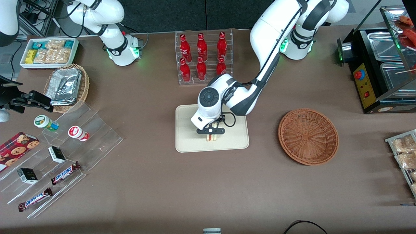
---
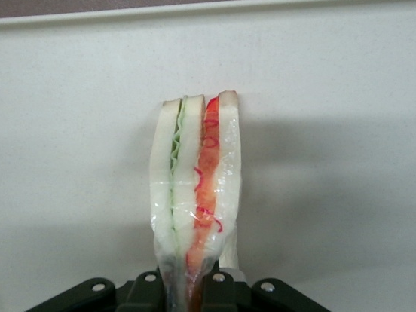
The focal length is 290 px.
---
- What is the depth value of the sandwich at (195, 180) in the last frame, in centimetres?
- 14.0 centimeters
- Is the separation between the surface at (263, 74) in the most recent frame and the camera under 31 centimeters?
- Yes
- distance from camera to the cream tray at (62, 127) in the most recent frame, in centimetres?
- 19.9 centimeters
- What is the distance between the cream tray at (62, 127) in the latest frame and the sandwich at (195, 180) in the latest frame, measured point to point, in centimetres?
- 11.3 centimeters
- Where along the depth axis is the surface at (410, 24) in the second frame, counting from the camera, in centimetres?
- 17.7 centimeters
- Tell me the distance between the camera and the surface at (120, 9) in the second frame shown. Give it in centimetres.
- 18.0 centimeters
